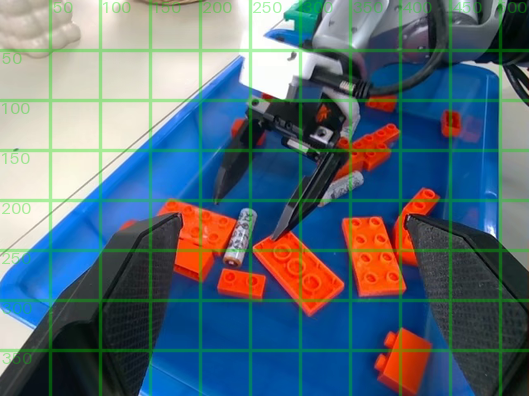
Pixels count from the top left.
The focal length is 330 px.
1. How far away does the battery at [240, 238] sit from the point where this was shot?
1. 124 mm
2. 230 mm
2
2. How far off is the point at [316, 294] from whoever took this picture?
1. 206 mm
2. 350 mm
1
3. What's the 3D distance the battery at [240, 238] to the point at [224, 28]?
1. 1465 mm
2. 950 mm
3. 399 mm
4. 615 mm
3
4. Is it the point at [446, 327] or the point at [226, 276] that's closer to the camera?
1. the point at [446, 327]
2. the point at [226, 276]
1
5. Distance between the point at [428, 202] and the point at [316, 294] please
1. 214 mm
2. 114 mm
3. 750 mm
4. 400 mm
2
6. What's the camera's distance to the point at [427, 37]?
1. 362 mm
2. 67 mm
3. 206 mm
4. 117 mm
3
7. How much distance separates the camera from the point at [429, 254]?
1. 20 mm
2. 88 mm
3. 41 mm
2
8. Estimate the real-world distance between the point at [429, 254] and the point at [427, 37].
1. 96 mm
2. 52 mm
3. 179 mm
3
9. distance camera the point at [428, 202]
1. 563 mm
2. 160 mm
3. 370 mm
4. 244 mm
4
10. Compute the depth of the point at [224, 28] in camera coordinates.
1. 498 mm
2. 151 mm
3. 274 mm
1
